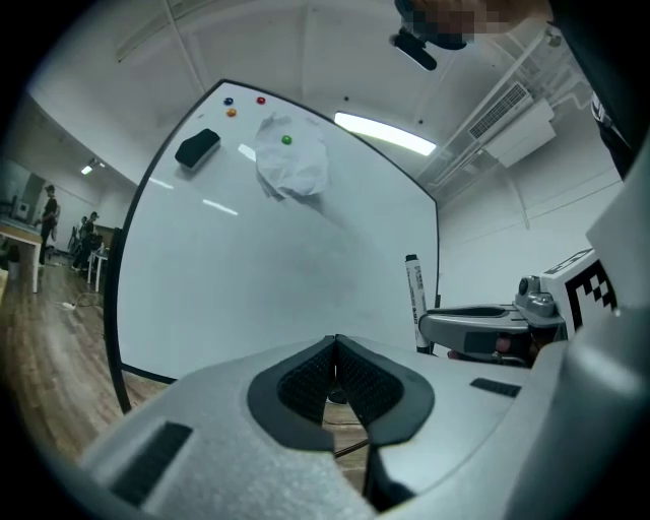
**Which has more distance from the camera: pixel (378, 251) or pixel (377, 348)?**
Pixel (378, 251).

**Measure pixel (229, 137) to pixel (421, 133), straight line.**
About 244.4 centimeters.

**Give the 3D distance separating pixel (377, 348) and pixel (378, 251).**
About 47.0 centimeters.

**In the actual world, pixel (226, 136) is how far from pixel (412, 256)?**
About 51.5 centimeters.

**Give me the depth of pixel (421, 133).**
About 157.2 centimeters.

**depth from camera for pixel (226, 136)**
About 30.4 centimeters.

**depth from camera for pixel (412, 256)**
About 16.1 centimeters.

